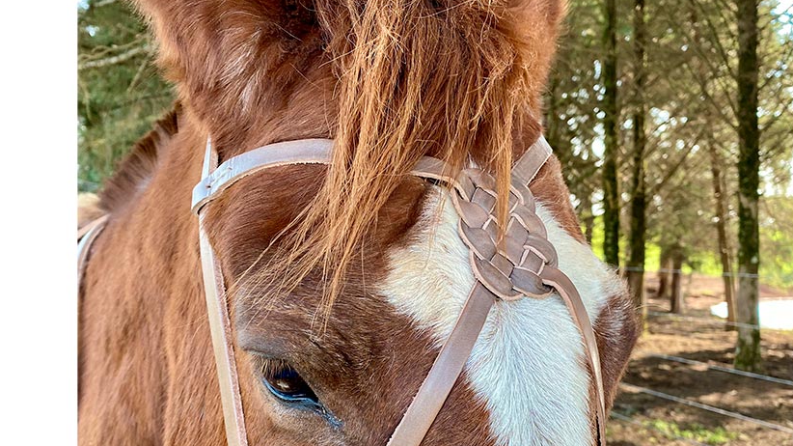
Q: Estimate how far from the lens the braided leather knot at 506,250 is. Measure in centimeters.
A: The depth is 72.3 centimeters.
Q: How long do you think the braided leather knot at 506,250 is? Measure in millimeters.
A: It measures roughly 101 millimeters.
